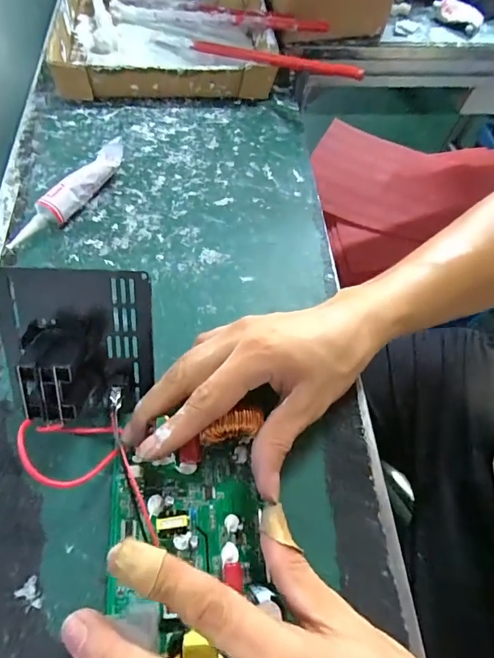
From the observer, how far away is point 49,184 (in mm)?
358

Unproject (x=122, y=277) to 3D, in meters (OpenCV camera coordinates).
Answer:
(-0.071, -0.030, 0.230)

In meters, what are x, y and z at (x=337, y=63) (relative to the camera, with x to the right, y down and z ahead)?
(0.118, -0.349, 0.519)

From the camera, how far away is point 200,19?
47.0cm

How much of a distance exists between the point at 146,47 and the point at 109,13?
0.073 metres

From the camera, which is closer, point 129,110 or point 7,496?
point 7,496

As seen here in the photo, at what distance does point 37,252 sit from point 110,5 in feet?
1.252

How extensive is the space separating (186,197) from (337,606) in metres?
0.312

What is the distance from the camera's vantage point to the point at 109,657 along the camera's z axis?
6.45 inches

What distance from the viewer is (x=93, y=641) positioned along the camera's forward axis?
0.553 feet

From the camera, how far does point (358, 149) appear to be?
1.032 metres

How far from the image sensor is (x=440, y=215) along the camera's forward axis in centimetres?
94.3

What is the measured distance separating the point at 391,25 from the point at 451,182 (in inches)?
22.06

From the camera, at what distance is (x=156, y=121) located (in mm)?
408

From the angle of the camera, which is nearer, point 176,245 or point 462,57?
point 176,245

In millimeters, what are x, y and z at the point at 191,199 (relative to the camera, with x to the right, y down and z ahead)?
(-51, -118, 362)

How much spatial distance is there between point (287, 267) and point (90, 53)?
0.357 metres

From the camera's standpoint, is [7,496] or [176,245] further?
[176,245]

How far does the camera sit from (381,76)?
0.543 metres

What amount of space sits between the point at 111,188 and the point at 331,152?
0.813 metres

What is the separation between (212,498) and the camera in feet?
0.830

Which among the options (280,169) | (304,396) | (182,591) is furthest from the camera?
(280,169)

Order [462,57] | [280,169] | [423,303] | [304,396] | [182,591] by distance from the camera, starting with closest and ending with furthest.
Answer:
[182,591]
[304,396]
[423,303]
[280,169]
[462,57]
